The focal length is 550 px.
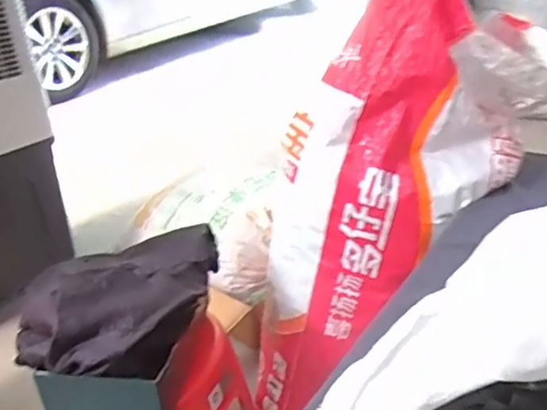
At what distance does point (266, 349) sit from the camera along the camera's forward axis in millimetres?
1098

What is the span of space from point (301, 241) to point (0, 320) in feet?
3.160

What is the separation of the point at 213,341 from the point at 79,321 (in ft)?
0.899

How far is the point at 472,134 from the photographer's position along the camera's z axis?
2.814 ft

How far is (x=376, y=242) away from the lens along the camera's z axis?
879mm

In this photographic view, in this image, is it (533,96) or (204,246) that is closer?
(533,96)

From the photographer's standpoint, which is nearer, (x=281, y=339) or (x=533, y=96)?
(x=533, y=96)

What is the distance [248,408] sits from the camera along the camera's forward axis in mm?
1027

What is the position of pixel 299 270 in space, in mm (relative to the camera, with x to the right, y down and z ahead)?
(45, 113, 957)

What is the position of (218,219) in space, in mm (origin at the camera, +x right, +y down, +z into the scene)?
(-130, 35, 1301)

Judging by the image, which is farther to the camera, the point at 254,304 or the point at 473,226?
the point at 254,304

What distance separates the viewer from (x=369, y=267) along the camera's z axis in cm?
89.8

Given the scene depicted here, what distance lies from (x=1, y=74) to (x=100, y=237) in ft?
1.988

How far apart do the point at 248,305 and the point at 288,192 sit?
1.499 feet

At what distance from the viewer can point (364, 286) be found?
91.2cm

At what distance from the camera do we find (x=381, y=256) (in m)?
0.886

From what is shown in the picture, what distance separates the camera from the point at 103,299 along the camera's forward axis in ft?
2.544

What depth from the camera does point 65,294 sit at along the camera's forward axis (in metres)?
0.767

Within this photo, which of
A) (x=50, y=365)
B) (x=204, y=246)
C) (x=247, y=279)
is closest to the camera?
(x=50, y=365)

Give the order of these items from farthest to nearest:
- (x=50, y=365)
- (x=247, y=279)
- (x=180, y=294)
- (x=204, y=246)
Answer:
(x=247, y=279)
(x=204, y=246)
(x=180, y=294)
(x=50, y=365)

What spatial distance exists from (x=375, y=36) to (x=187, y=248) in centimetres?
44.0

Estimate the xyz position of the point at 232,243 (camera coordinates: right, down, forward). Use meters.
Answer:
(-0.100, 0.093, 1.323)

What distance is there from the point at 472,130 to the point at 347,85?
20.3cm
